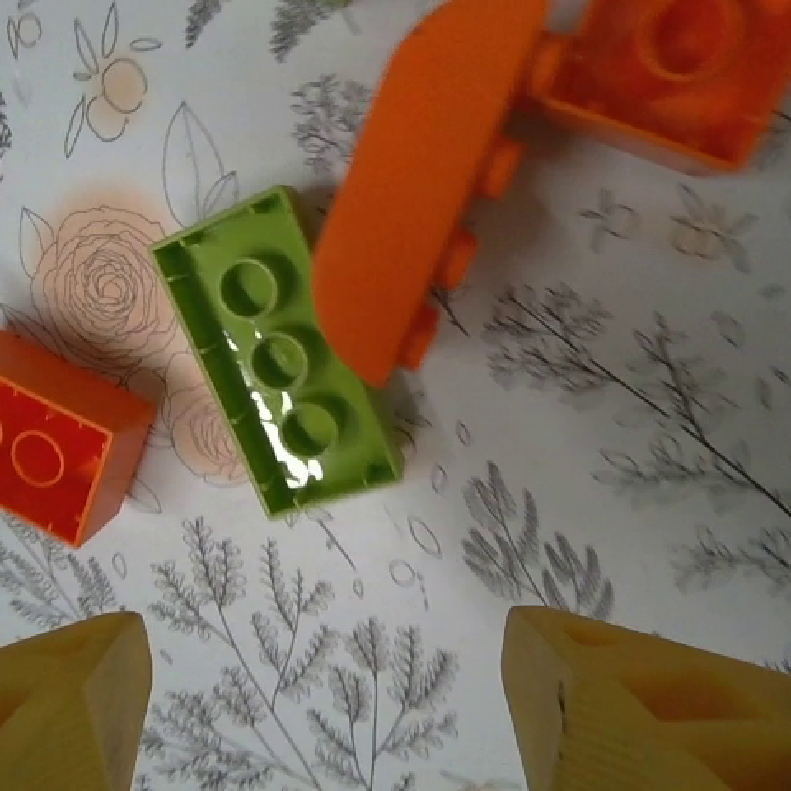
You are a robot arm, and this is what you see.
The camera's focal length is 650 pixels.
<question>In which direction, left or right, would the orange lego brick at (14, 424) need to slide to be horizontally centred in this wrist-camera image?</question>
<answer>right</answer>
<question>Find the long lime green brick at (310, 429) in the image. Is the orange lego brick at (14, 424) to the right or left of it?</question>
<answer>left</answer>
